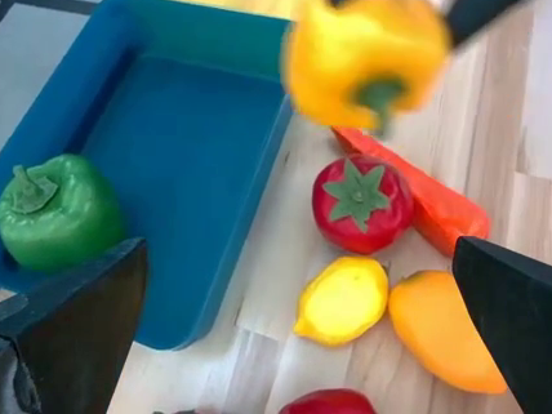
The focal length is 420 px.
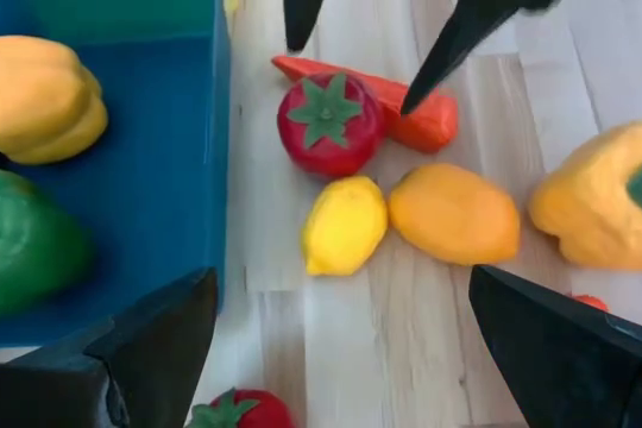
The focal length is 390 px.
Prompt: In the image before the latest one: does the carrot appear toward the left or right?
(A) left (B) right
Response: (B)

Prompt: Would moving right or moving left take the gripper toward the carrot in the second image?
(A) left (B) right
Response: (B)

